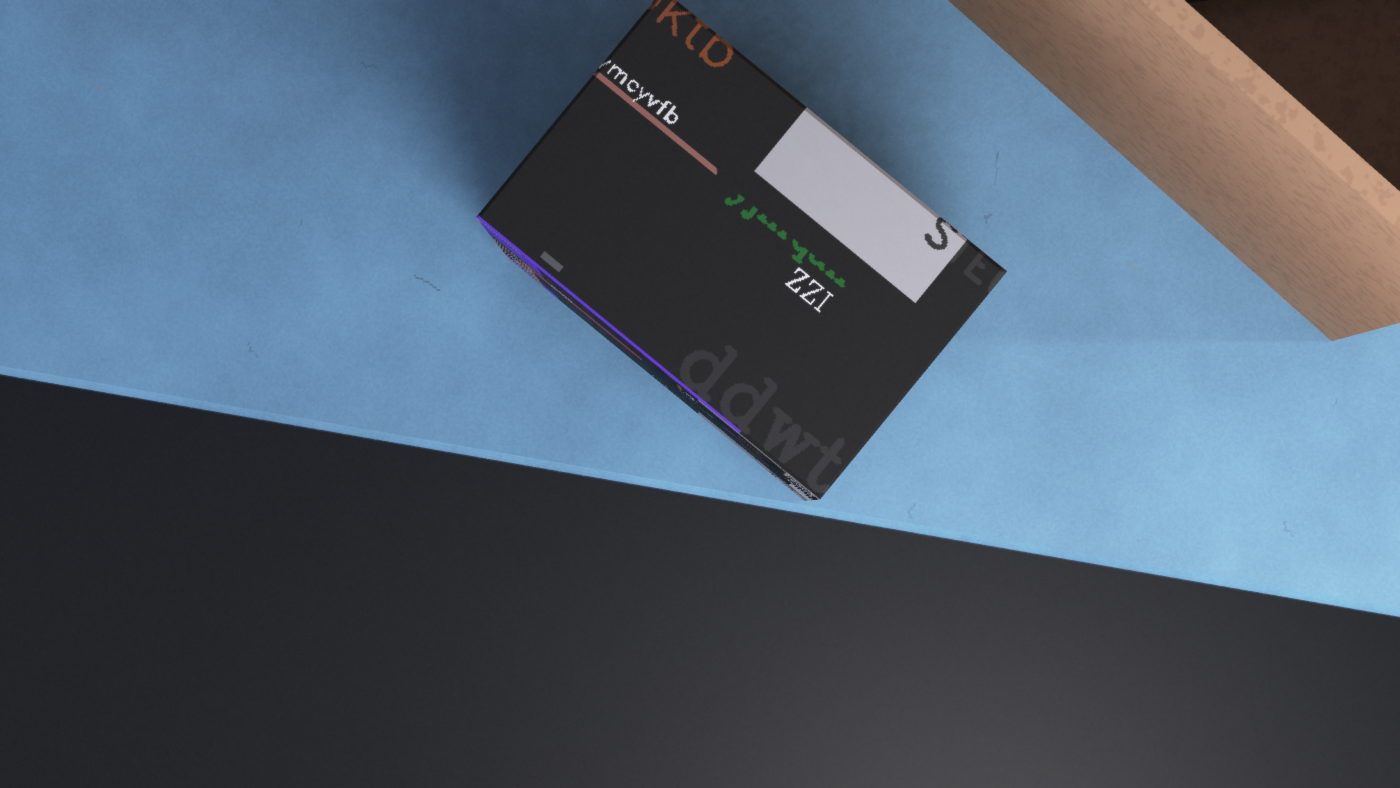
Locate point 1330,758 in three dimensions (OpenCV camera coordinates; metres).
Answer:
(0.247, 0.143, 1.854)

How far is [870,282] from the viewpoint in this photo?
0.991 m

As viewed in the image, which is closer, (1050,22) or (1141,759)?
(1050,22)

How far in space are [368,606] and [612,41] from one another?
0.731 metres

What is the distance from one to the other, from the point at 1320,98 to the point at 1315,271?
0.302ft

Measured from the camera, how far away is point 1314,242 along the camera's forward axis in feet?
3.388

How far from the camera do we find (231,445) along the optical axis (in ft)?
6.095

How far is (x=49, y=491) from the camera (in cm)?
185.7

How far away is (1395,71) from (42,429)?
0.832 meters

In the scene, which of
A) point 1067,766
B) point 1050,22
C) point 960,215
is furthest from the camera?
point 1067,766

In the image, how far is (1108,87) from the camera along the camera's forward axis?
107.1 centimetres

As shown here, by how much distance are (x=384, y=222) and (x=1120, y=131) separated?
181mm

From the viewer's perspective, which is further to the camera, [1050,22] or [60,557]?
[60,557]

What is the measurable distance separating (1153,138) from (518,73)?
0.539 ft

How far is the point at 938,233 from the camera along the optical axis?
99.1 centimetres

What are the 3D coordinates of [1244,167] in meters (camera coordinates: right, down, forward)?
(0.117, -0.049, 1.017)

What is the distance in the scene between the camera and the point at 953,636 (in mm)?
1856

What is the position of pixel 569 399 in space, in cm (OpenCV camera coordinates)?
(-3.2, 0.1, 115.1)

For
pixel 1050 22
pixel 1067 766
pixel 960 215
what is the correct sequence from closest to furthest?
pixel 1050 22, pixel 960 215, pixel 1067 766

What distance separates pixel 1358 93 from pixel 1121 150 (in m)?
0.060

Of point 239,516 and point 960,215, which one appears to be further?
point 239,516

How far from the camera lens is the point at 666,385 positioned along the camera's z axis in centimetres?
112.0

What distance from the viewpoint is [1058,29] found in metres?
1.053
